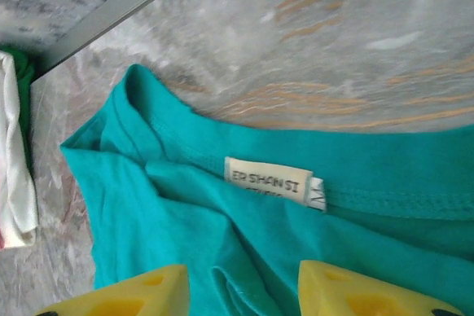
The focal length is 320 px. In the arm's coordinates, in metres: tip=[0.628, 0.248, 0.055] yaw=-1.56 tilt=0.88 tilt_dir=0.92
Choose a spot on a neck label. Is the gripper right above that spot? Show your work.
Neck label: pixel (274, 182)
Spot straight below the gripper: (283, 262)
Offset right in the picture ≈ -0.006 m
Offset up in the picture ≈ 0.027 m
Picture right, in the arm's axes = (cos(yaw), sin(yaw)) = (cos(-1.56), sin(-1.56)) = (0.011, -1.000)
Picture up, in the arm's axes = (-sin(yaw), cos(yaw)) = (1.000, 0.011)
Move = offset right * picture right + offset up * picture up = -0.006 * (0.011, -1.000) + 0.027 * (1.000, 0.011) = (0.027, 0.006) m
New position = tip + move = (0.628, 0.248) + (0.027, 0.006) = (0.655, 0.254) m
Length of the move = sqrt(0.027^2 + 0.006^2) = 0.028 m
Lined up (within 0.02 m)? 0.028 >= 0.02, so no
